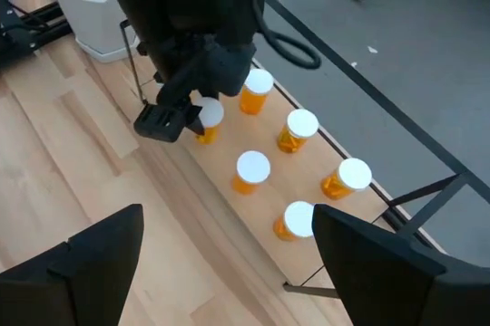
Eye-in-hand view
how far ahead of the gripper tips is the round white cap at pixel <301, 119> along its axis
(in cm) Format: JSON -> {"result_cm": 32.3}
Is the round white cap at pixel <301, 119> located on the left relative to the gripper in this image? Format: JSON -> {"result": false}
